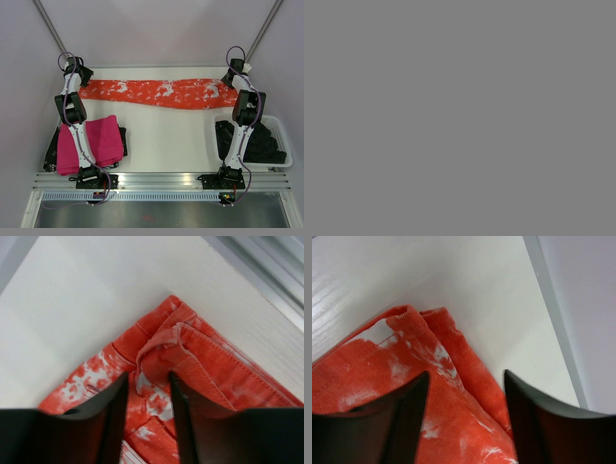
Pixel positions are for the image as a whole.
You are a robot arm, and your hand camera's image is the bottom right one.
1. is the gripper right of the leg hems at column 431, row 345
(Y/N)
Y
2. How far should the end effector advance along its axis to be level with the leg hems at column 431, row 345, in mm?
13 mm
